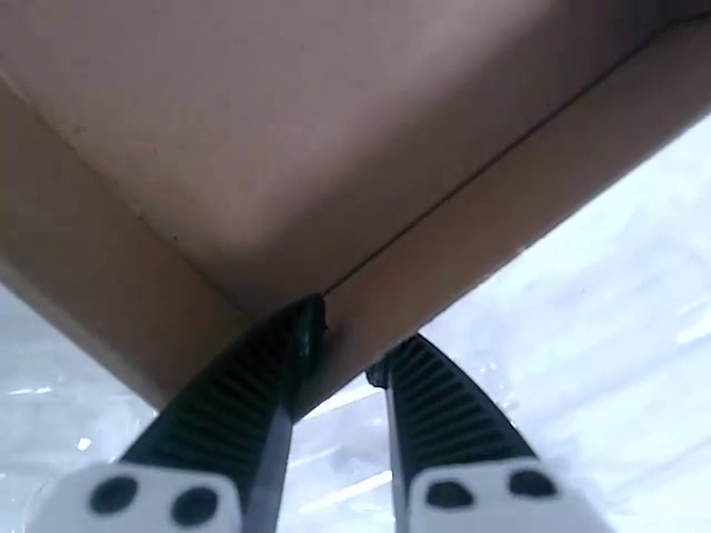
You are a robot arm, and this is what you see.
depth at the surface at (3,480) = 17.0 cm.
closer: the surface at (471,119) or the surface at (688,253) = The surface at (471,119).
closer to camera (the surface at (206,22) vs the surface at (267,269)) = The surface at (206,22).
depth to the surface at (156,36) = 13.6 cm.
